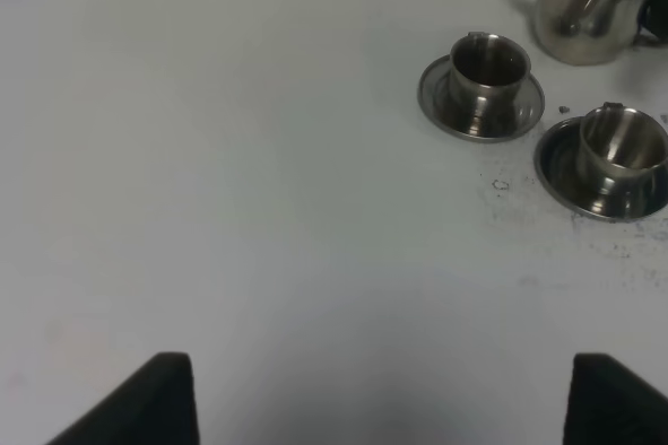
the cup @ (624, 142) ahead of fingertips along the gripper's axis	345 millimeters.
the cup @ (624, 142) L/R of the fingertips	Right.
